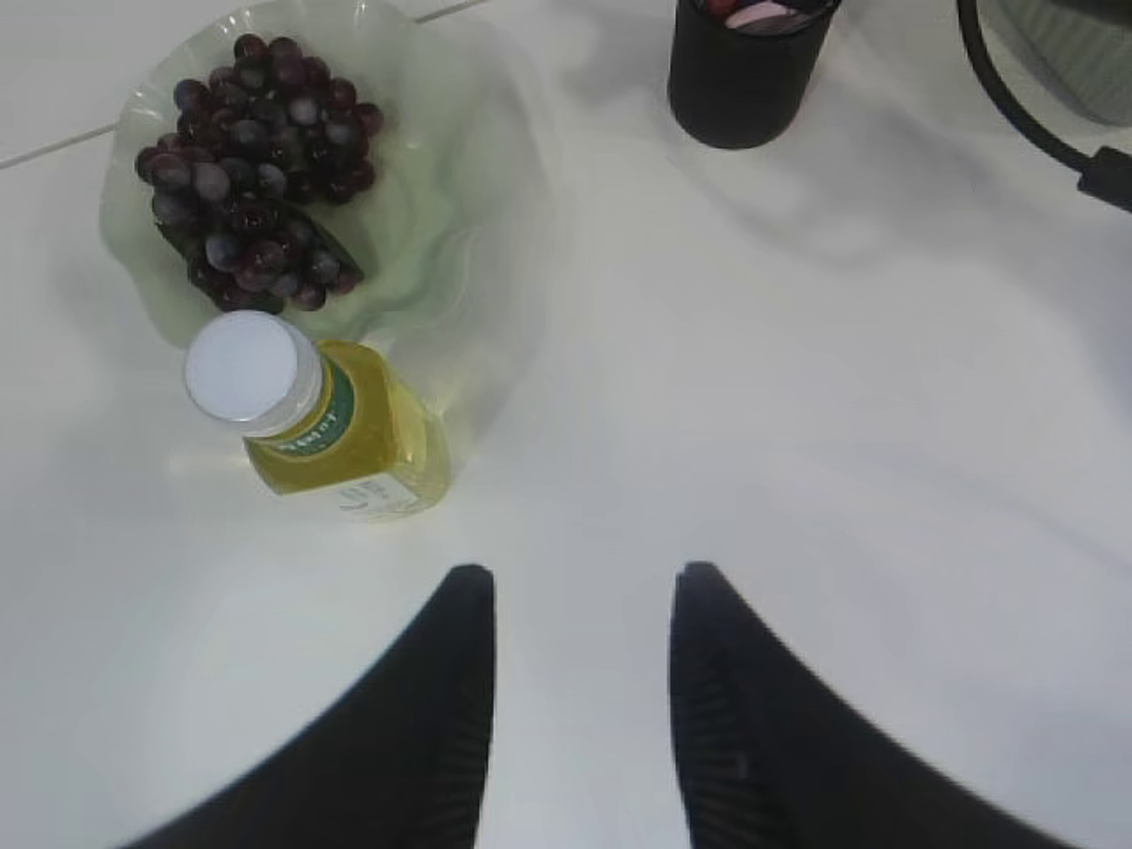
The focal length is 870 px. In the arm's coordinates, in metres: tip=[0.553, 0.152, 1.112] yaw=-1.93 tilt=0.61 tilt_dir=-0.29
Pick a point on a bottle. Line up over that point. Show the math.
Bottle: at (336, 432)
Going straight down, the gripper lands at: (600, 616)
Error right in the picture ≈ -0.099 m
Error up in the picture ≈ 0.067 m
Picture right, in the arm's axes = (cos(yaw), sin(yaw)) = (cos(-1.93), sin(-1.93)) = (-0.352, -0.936)
Picture up, in the arm's axes = (-sin(yaw), cos(yaw)) = (0.936, -0.352)
Move = error right × picture right + error up × picture up = -0.099 × (-0.352, -0.936) + 0.067 × (0.936, -0.352) = (0.098, 0.069) m
New position = tip + move = (0.553, 0.152) + (0.098, 0.069) = (0.651, 0.221) m
Distance to move = √(0.098² + 0.069²) = 0.120 m
Lined up to begin with (within 0.02 m)? 0.120 ≥ 0.02, so no
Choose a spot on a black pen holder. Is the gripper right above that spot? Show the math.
Black pen holder: at (736, 84)
Going straight down, the gripper lands at: (600, 616)
Error right in the picture ≈ 0.070 m
Error up in the picture ≈ 0.268 m
Picture right, in the arm's axes = (cos(yaw), sin(yaw)) = (cos(-1.93), sin(-1.93)) = (-0.352, -0.936)
Picture up, in the arm's axes = (-sin(yaw), cos(yaw)) = (0.936, -0.352)
Move = error right × picture right + error up × picture up = 0.070 × (-0.352, -0.936) + 0.268 × (0.936, -0.352) = (0.226, -0.160) m
New position = tip + move = (0.553, 0.152) + (0.226, -0.160) = (0.779, -0.008) m
Distance to move = √(0.226² + (-0.160)²) = 0.277 m
Lined up (within 0.02 m)? 0.277 ≥ 0.02, so no
